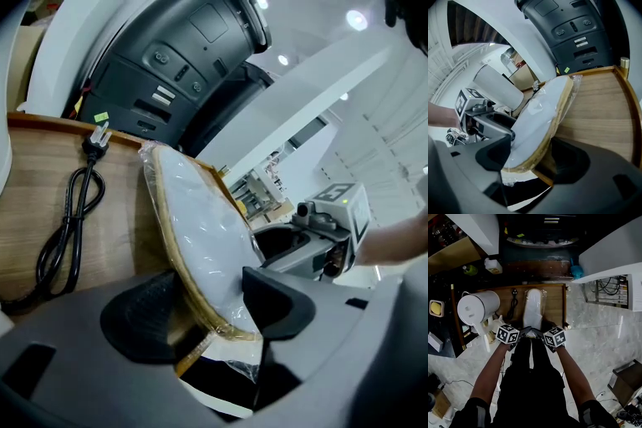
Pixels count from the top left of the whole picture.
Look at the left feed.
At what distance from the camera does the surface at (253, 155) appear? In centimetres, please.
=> 63.4
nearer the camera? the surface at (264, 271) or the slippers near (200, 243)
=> surface at (264, 271)
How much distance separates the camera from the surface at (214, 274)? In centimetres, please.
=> 9.5
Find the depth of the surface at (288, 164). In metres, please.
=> 4.585
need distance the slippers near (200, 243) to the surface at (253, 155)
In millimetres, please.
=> 674
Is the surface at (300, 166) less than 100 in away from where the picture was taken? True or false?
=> False.
